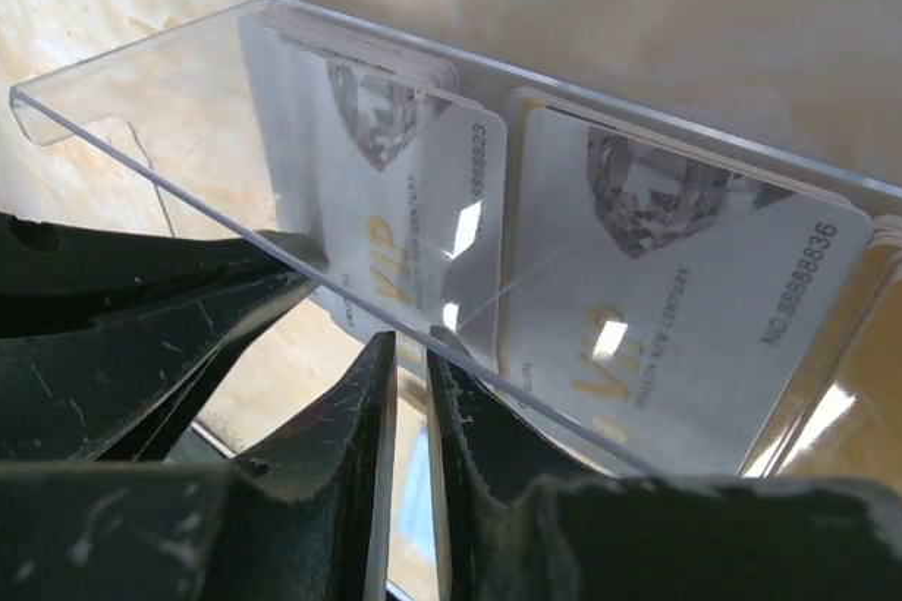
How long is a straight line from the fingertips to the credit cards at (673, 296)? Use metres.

0.062

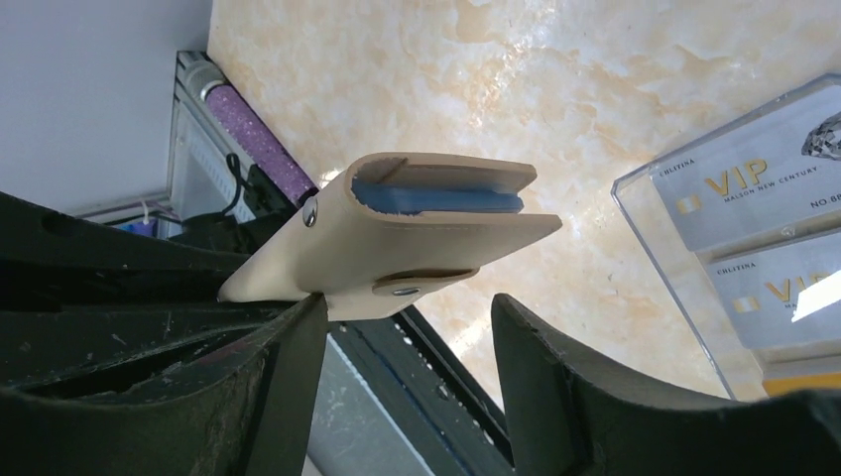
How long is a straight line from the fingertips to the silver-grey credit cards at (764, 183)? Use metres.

0.195

